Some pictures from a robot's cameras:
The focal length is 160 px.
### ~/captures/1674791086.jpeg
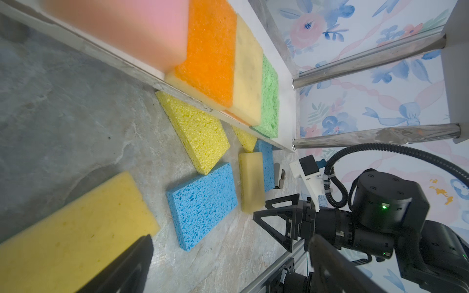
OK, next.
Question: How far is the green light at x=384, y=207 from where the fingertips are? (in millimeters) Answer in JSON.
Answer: {"answer_mm": 227}

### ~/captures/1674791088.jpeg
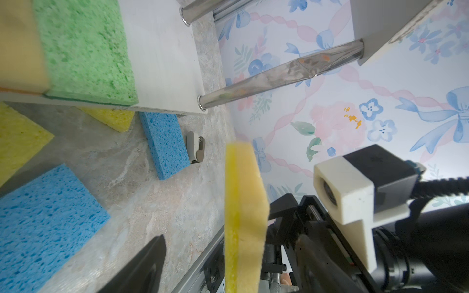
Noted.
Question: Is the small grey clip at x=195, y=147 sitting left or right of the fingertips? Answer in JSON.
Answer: {"answer": "left"}

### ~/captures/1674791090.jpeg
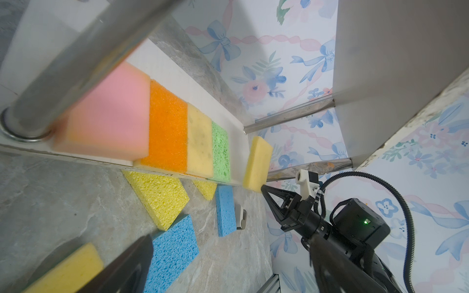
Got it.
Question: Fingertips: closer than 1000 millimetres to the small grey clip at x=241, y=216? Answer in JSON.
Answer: {"answer": true}

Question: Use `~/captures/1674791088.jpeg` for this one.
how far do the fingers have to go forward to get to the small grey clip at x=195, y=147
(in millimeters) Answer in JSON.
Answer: {"answer_mm": 261}

